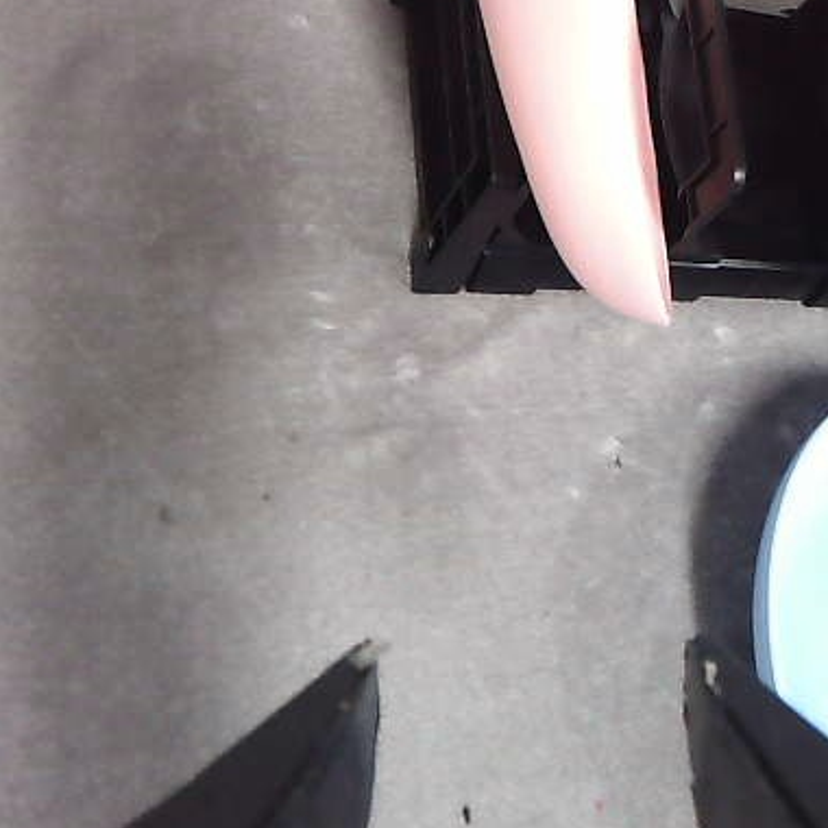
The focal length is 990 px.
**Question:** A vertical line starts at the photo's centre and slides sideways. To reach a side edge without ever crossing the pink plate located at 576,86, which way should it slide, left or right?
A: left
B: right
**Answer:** A: left

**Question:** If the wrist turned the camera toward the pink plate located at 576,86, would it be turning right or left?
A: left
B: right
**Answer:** B: right

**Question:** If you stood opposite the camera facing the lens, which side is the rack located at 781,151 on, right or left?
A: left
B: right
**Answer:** A: left

